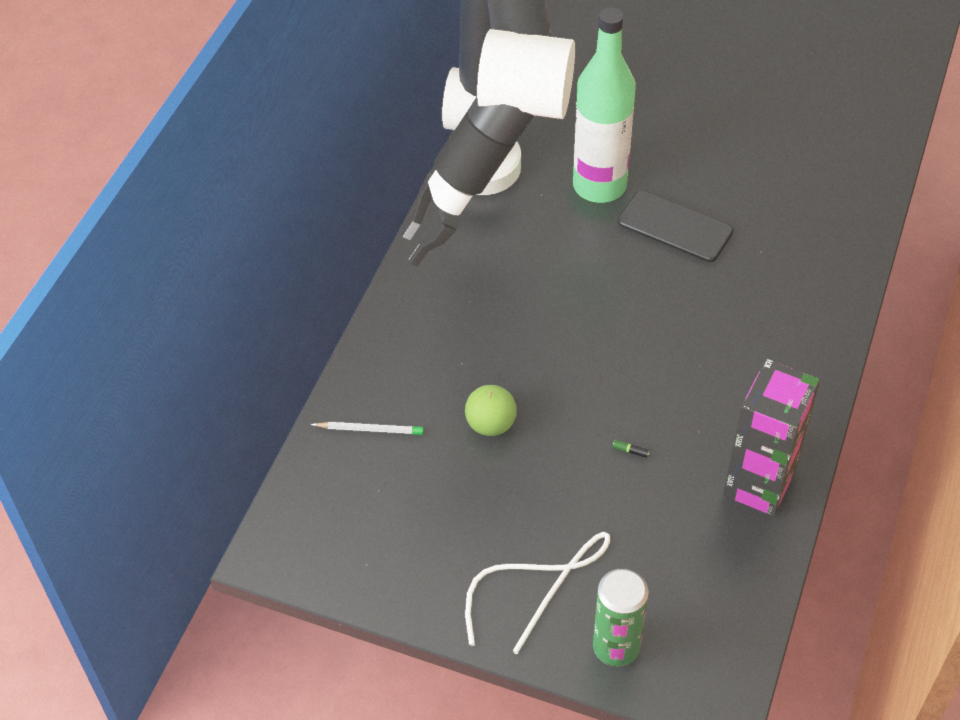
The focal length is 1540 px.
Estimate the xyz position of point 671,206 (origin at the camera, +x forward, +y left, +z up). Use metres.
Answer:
(2.134, -0.265, 0.212)

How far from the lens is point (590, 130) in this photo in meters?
2.049

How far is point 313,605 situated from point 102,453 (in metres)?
0.404

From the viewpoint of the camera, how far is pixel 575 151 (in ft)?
6.934

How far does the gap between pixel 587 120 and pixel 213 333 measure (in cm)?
62.8

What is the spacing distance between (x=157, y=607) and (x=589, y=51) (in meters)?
1.062

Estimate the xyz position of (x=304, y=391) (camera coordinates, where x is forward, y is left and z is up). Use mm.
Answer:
(2689, 306, -55)

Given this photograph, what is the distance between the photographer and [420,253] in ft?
5.644

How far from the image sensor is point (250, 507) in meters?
1.858

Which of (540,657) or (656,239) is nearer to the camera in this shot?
(540,657)

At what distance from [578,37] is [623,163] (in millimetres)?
341

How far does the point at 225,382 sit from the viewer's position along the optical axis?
2331 mm

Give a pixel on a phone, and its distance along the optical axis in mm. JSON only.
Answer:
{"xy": [675, 226], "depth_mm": 2111}

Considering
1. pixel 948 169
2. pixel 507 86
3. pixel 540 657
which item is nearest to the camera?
pixel 507 86

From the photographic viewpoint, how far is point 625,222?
211.7cm

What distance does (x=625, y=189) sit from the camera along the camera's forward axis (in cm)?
216.5

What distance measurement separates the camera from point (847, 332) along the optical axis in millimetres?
2006

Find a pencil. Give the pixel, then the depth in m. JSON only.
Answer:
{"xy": [372, 428], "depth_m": 1.915}

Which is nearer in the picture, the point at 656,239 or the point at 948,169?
the point at 656,239
